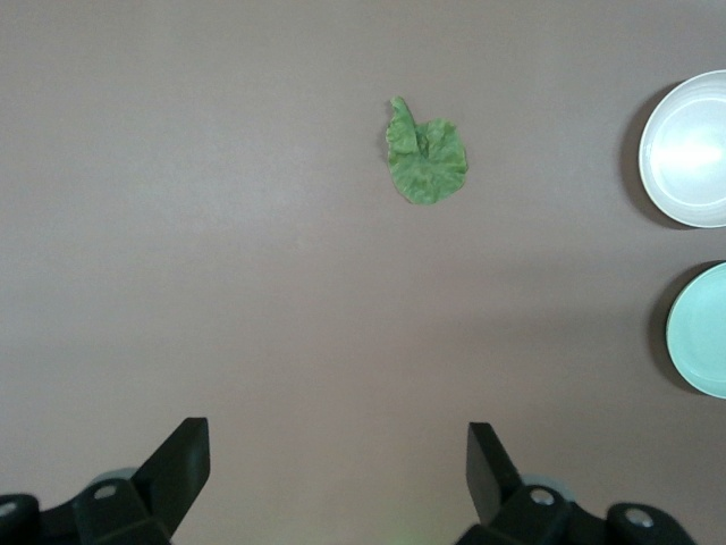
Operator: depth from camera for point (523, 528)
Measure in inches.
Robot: 3.7 in.
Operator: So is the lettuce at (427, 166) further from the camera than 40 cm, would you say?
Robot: Yes.
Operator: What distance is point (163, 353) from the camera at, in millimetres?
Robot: 663 mm.
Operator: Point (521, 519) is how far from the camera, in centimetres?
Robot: 9.7 cm.
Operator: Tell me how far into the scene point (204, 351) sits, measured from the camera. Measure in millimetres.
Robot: 660 mm.
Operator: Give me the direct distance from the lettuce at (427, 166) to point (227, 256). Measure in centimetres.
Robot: 31.2 cm.
